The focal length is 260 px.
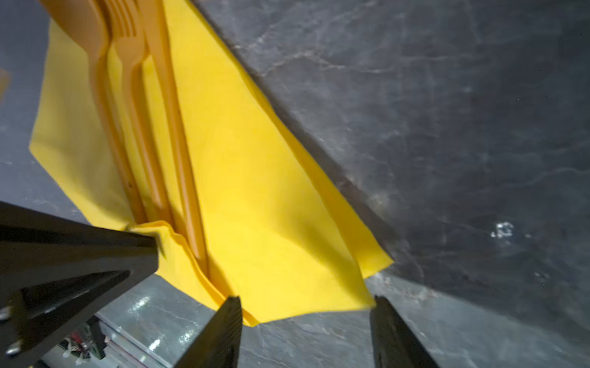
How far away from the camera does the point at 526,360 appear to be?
0.314ft

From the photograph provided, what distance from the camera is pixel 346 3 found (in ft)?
0.25

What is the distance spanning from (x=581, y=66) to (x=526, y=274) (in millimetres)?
61

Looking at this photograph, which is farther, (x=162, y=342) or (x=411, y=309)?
(x=162, y=342)

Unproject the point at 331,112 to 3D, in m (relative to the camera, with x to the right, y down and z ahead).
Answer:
(0.014, -0.025, 0.092)

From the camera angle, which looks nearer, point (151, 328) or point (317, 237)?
point (317, 237)

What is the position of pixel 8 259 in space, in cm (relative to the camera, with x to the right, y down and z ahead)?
(-12.3, 3.0, 11.8)

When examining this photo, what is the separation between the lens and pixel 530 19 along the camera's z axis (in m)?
0.06

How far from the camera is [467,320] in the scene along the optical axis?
10.0 centimetres

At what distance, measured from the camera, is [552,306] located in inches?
3.30

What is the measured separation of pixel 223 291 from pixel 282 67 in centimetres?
12.9

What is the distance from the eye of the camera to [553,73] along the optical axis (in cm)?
6.1

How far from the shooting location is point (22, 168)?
0.26 m

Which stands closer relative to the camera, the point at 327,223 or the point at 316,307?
the point at 327,223

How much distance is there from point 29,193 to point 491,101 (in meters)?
0.38

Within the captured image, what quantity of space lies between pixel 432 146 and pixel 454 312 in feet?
0.21

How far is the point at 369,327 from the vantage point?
0.13m

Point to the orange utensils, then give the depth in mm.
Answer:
[134,63], 121 mm
